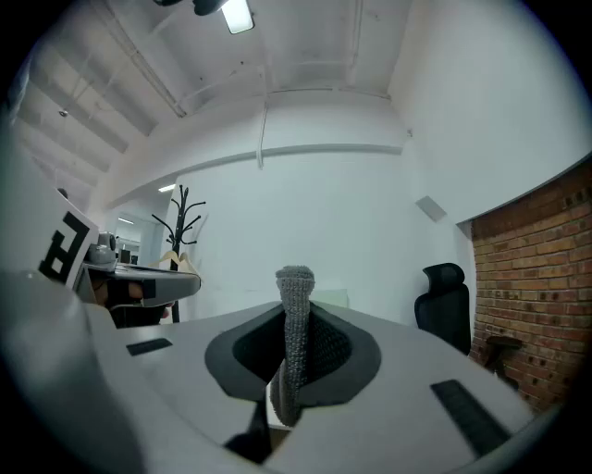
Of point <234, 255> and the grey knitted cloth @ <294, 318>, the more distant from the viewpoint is point <234, 255>.
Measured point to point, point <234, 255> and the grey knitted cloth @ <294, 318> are 41 in apart.
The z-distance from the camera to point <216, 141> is 50 in.
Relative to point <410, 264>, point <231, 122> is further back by 19 in.
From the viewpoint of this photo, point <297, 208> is 40 in away.
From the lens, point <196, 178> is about 49 in away.
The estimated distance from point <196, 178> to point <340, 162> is 56 in.
